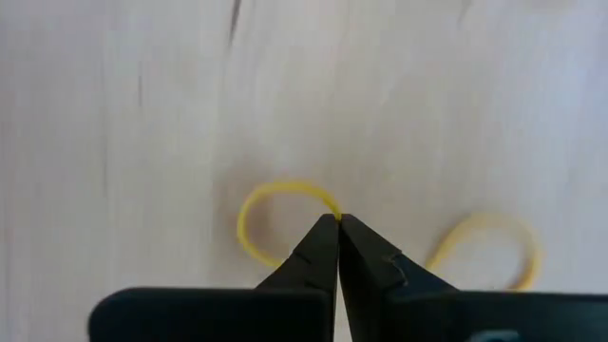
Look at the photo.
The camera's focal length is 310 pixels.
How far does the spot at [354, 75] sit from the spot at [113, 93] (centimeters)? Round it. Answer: 10 centimeters
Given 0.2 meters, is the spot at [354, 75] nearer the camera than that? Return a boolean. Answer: True
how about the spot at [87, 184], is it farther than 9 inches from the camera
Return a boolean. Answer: False
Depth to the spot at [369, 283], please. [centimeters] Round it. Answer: 7 centimeters
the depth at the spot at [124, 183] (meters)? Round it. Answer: 0.13 meters
